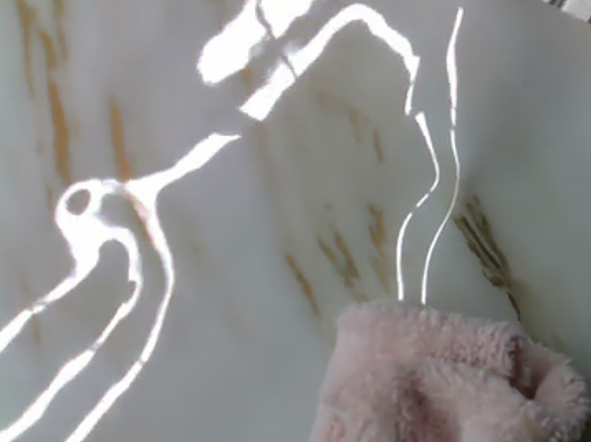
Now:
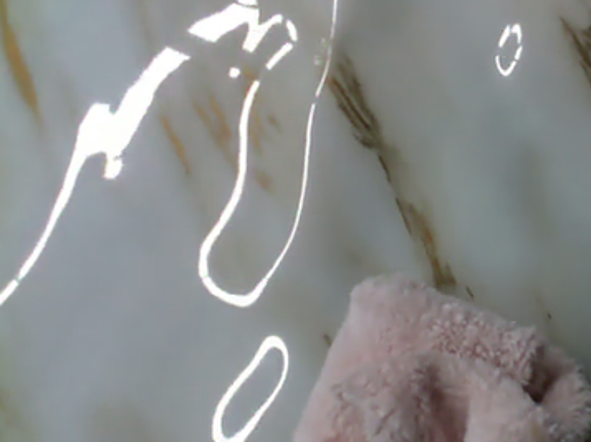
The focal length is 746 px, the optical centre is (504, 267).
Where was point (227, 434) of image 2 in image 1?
out of view
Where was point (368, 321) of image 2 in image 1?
moved
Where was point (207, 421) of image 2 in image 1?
out of view
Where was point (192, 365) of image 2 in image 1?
out of view
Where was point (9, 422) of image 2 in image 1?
out of view
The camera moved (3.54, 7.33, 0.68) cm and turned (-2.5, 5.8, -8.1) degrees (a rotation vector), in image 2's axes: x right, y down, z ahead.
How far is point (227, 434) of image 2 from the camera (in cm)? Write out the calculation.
Same point in image 1: out of view, so can't triangulate
Estimated depth: about 27.7 cm
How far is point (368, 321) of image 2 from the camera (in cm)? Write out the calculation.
Same point in image 1: it moved, so can't triangulate
Estimated depth: about 21.4 cm
